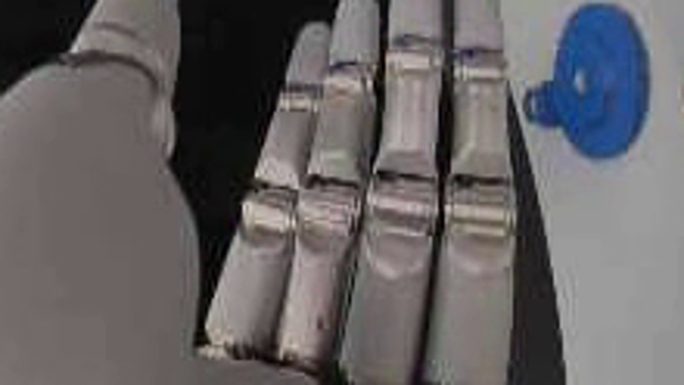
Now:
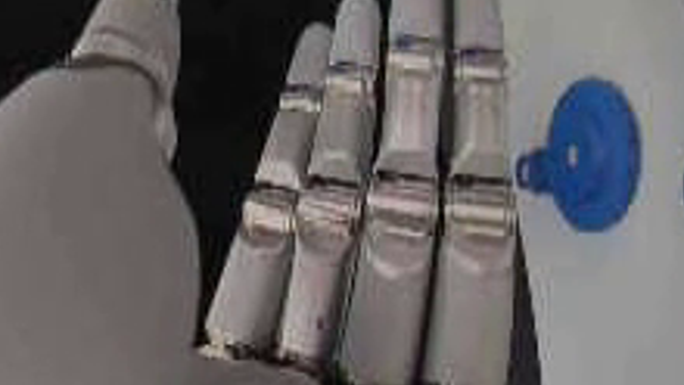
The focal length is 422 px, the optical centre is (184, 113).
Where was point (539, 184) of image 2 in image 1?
[548, 118]
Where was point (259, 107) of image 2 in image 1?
[266, 74]
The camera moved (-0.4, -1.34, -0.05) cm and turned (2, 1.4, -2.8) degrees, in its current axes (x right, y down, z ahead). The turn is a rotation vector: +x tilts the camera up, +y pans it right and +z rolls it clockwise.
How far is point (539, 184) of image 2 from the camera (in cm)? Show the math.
Same point in image 1: (548, 118)
Lens distortion: too large to triangulate
Depth: about 18.3 cm
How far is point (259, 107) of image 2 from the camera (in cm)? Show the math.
Same point in image 1: (266, 74)
Lens distortion: too large to triangulate
Depth: about 74.8 cm
